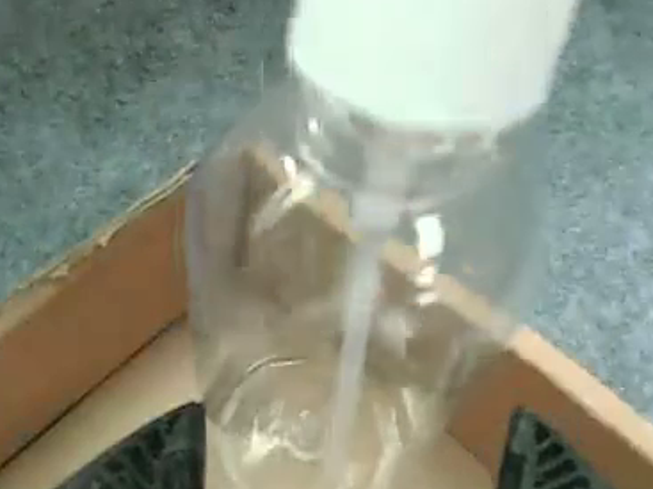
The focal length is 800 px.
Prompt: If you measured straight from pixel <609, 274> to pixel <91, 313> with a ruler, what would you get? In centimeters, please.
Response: roughly 11.6 cm

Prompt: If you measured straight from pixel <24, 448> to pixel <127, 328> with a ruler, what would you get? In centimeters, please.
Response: roughly 3.2 cm

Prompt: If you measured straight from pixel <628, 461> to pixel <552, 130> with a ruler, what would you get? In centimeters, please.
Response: roughly 10.2 cm

